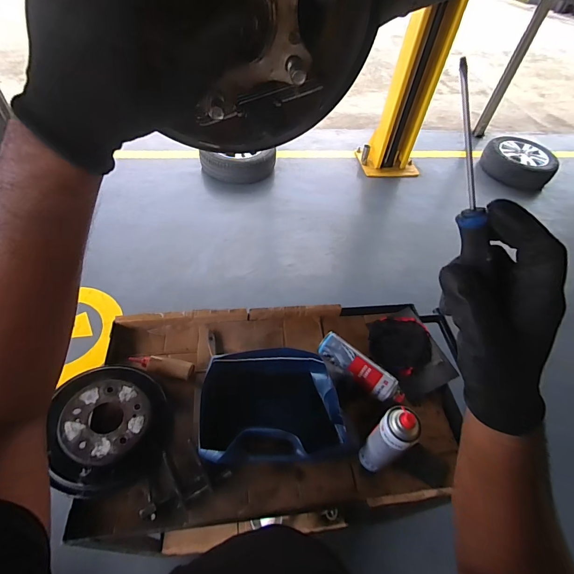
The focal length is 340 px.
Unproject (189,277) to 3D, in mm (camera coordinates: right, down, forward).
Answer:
(-592, -55, 2099)

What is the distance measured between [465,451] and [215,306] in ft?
5.752

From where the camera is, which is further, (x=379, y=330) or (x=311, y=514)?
(x=311, y=514)

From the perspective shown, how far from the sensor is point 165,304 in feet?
6.624

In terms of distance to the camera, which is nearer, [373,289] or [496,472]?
[496,472]

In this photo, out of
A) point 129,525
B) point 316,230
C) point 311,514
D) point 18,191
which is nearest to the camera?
point 18,191

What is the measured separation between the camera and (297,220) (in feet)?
8.498

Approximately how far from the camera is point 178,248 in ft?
7.863

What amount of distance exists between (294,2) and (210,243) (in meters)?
2.330

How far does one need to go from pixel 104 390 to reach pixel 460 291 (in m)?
0.728

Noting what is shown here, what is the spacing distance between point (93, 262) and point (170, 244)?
1.655ft

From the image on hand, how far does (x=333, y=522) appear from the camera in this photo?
1.351 m

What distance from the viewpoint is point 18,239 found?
22.0 centimetres

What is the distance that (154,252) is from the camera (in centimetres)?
230.8

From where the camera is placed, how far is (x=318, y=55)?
0.986 ft

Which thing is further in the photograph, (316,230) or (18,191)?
(316,230)

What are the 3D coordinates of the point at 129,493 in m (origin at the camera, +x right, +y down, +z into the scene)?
(-0.314, 0.413, 0.688)

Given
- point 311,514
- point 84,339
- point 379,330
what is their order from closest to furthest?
point 379,330 < point 311,514 < point 84,339

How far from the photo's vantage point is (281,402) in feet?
2.824

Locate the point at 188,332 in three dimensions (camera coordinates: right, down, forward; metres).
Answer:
(-0.265, 0.122, 0.930)

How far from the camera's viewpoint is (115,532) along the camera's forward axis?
66.4 centimetres

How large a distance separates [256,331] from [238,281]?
1.209 m

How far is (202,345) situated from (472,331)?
75.4 centimetres
